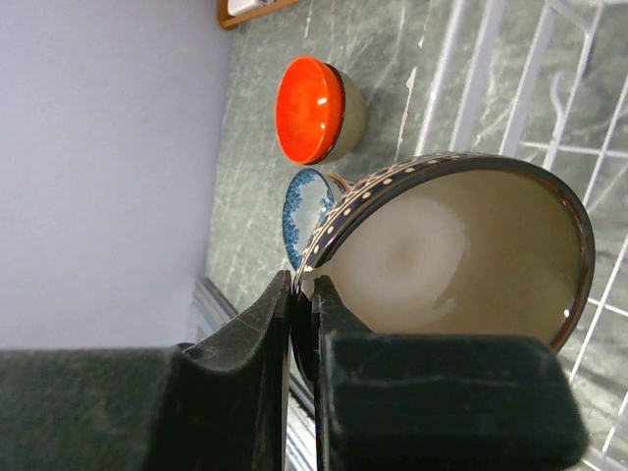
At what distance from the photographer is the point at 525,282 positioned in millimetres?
166

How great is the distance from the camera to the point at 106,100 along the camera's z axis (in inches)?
27.31

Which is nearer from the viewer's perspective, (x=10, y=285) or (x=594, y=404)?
(x=594, y=404)

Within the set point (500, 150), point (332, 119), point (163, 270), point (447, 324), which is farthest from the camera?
point (163, 270)

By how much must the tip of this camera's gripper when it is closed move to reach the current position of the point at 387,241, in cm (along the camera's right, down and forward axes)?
(3.2, -1.3, 2.1)

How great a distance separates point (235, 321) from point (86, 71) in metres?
0.760

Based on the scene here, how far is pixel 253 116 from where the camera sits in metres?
0.687

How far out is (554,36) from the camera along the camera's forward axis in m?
0.284

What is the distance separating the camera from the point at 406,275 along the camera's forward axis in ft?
0.579

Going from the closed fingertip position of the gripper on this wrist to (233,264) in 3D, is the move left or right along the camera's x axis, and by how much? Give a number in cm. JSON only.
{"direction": "left", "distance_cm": 17.0}

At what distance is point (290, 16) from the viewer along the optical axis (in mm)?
587

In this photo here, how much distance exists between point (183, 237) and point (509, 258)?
30.88 inches

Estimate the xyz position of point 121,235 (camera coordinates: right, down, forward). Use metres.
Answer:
(-0.404, 0.005, 0.774)

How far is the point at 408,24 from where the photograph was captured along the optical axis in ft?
1.309

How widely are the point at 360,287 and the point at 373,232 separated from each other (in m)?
0.026

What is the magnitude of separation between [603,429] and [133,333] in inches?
33.50

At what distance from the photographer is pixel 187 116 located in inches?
30.81

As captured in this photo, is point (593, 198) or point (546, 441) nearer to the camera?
point (546, 441)

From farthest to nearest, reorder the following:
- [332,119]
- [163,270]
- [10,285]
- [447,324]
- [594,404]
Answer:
1. [163,270]
2. [10,285]
3. [332,119]
4. [594,404]
5. [447,324]

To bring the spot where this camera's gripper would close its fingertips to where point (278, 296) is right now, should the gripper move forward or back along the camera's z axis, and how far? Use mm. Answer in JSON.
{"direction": "back", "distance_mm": 38}

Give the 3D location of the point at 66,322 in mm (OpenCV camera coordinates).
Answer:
(-508, 178, 760)

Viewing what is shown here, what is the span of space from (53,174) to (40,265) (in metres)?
0.173

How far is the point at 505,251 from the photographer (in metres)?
0.166

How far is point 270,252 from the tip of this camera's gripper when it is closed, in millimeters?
489

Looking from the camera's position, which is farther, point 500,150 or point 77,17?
point 77,17

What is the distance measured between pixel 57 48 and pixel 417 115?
2.032 ft

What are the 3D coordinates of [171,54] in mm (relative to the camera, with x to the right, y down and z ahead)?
(-288, -342, 733)
